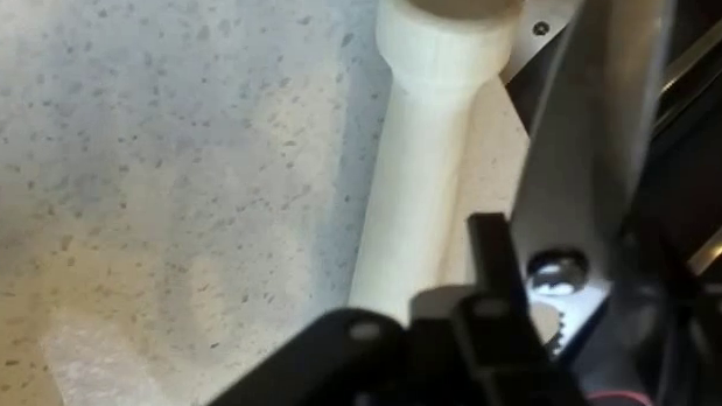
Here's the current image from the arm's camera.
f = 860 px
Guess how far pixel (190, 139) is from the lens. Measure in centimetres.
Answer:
Close to 23.7 cm.
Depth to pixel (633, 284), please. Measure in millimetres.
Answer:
Somewhere near 150 mm.
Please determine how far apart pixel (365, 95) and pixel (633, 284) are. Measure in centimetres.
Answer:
About 14.1 cm, straight-line.
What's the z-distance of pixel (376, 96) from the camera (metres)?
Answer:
Its depth is about 0.278 m.
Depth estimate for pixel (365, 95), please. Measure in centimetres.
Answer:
About 27.4 cm from the camera.
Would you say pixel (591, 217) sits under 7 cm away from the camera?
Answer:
no
